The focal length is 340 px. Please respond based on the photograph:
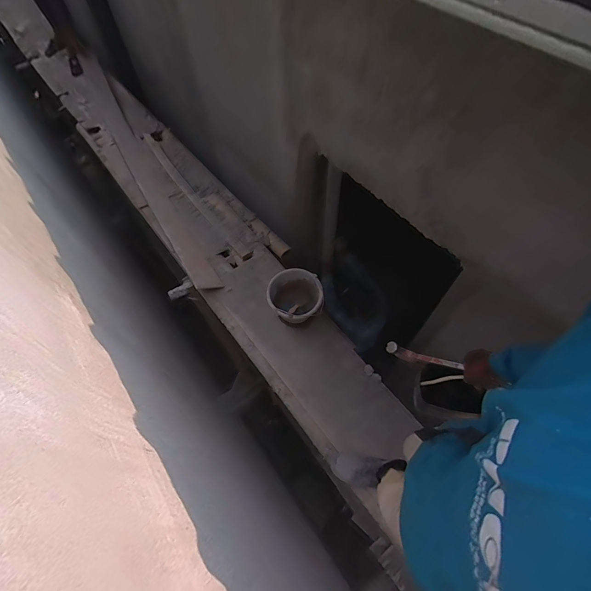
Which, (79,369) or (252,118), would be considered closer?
(79,369)

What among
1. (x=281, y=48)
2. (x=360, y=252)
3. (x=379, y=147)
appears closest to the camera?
(x=379, y=147)

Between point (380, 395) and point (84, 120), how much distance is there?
7.828 feet

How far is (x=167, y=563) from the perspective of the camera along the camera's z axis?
36.4cm

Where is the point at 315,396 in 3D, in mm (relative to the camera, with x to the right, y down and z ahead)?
(79, 402, 1329)

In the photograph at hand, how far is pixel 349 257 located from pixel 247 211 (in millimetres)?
670

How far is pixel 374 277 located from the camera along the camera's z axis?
208.6cm

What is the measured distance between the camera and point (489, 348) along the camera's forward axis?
121.5cm

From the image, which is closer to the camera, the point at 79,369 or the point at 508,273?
the point at 79,369

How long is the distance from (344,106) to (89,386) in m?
1.158

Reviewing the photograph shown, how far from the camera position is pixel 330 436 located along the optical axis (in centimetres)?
128.3

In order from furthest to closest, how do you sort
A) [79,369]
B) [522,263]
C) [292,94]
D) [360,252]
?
[360,252] > [292,94] > [522,263] > [79,369]

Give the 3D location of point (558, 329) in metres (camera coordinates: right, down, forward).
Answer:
(0.788, 0.103, 1.005)

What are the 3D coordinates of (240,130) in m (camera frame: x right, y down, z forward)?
(-0.293, -0.874, 1.773)

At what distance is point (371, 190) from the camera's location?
1.274 meters

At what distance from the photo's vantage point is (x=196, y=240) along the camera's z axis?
1713 mm

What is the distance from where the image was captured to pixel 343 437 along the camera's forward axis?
127.9 cm

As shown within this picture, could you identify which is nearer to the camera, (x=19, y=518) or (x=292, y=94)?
(x=19, y=518)

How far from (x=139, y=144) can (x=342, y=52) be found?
1.451m

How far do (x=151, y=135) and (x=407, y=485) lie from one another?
91.67 inches

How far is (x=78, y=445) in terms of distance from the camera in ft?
1.154

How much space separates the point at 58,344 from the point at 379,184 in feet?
3.560

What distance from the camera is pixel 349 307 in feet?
7.243
